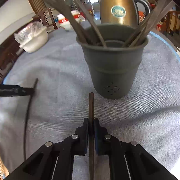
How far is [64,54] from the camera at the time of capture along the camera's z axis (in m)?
0.237

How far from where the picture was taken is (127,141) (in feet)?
0.318

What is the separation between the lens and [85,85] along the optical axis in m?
0.161

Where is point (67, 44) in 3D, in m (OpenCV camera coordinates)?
(-0.081, -0.167, 0.271)

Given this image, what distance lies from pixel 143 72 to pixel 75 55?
17.6 cm

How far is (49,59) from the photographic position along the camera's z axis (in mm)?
243

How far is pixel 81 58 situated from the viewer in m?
0.205

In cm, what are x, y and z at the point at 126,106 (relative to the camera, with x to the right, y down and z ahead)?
(5.8, 2.6, 12.5)

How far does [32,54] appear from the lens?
0.329 metres

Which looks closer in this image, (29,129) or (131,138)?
(131,138)

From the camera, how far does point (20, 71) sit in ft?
0.916

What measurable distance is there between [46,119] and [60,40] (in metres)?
0.333

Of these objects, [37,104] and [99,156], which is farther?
[37,104]

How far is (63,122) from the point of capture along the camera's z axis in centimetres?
13.3

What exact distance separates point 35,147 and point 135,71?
0.208 metres

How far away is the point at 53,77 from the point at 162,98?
0.789 ft

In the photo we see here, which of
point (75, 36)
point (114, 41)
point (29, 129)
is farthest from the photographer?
point (75, 36)
